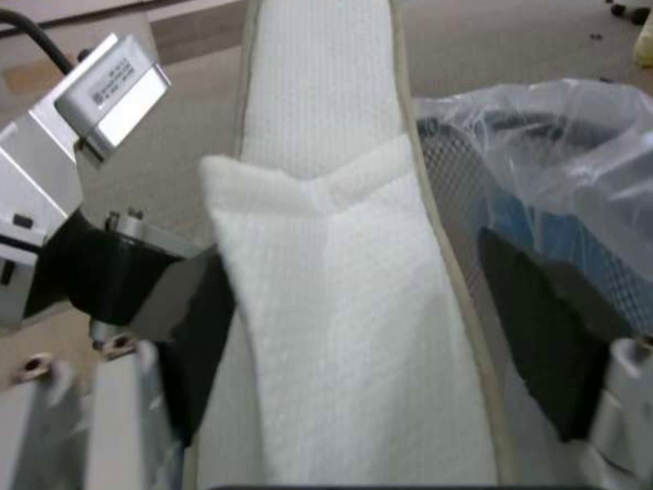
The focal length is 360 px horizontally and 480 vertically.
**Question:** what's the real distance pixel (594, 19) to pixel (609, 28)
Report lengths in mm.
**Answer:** Close to 197 millimetres.

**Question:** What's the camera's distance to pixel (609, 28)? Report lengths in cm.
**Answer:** I'd estimate 165.7 centimetres.

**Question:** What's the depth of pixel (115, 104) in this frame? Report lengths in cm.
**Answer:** Somewhere near 14.5 centimetres.

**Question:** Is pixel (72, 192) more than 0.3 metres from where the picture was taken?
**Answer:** no

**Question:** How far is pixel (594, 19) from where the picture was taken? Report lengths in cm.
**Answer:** 181.4 centimetres.

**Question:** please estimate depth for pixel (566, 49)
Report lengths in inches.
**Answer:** The depth is 61.7 inches.

